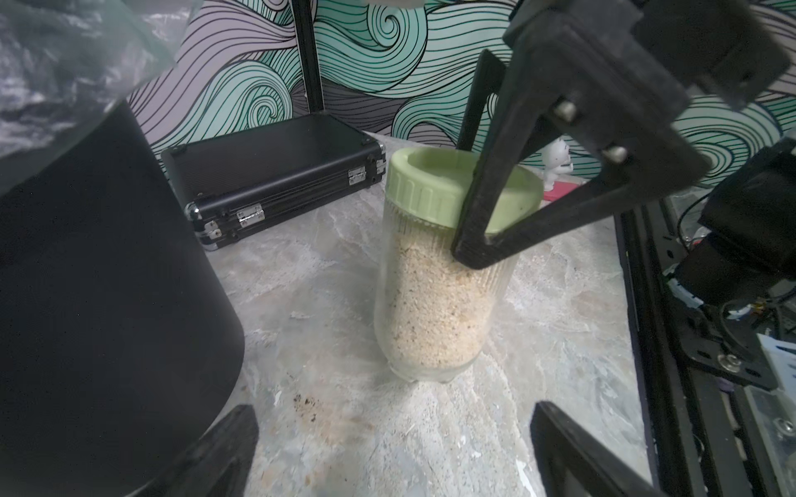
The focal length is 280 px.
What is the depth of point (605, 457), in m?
0.067
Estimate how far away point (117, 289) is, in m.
0.140
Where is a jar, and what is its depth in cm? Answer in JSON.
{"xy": [438, 299], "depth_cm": 14.8}
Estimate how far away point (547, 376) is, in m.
0.259
